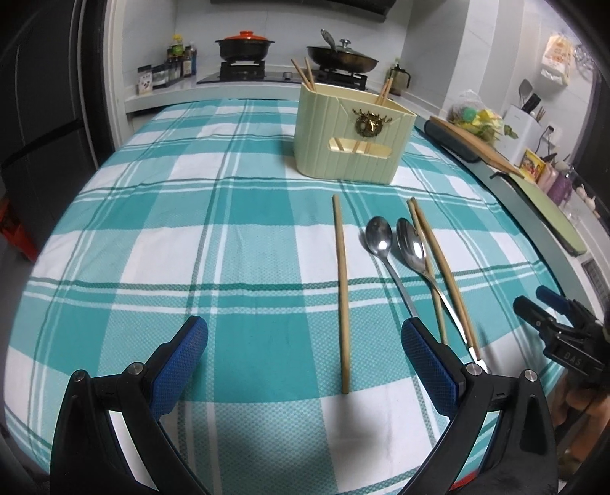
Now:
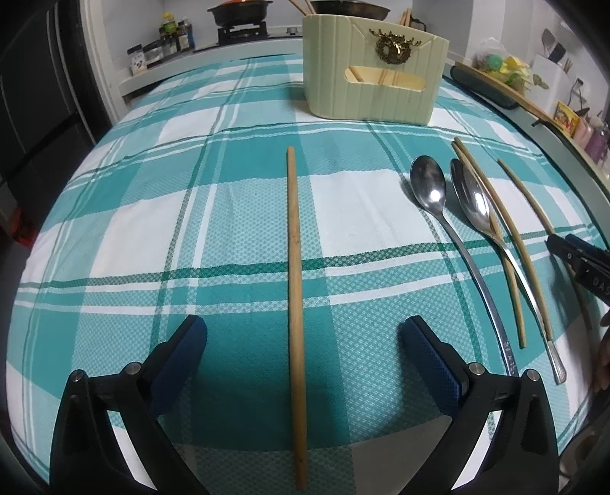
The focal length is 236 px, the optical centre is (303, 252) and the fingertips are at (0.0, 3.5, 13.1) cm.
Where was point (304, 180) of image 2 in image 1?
[290, 229]
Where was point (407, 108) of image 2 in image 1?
[374, 171]
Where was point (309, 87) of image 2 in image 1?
[298, 147]
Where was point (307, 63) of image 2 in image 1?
[300, 127]
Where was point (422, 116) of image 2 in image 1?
[386, 177]
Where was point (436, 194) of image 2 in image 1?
[383, 244]
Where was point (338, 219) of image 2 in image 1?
[313, 259]
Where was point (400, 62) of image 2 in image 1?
[372, 135]
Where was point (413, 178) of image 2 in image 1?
[368, 232]
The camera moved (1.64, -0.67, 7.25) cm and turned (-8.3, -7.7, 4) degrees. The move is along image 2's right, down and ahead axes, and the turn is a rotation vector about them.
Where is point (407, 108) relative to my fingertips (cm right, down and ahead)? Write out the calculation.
Same point in image 1: (374, 171)
Lens distortion: too large to triangulate
Estimated depth ≈ 21.7 cm
Right of the camera ≈ 12.1 cm
Down from the camera ≈ -16.8 cm
From the fingertips = (right, down, depth) - fingertips = (12.1, -16.8, 21.7) - (0.0, 3.5, 13.1) = (12.1, -20.3, 8.6) cm
Between the fingers? no
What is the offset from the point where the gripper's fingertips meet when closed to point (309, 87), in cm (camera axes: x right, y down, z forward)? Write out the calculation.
Same point in image 1: (298, 147)
Lens distortion: too large to triangulate
Estimated depth ≈ 22.1 cm
Right of the camera ≈ 0.7 cm
Down from the camera ≈ -18.8 cm
From the fingertips = (right, down, depth) - fingertips = (0.7, -18.8, 22.1) - (0.0, 3.5, 13.1) = (0.7, -22.3, 9.0) cm
Between the fingers? no
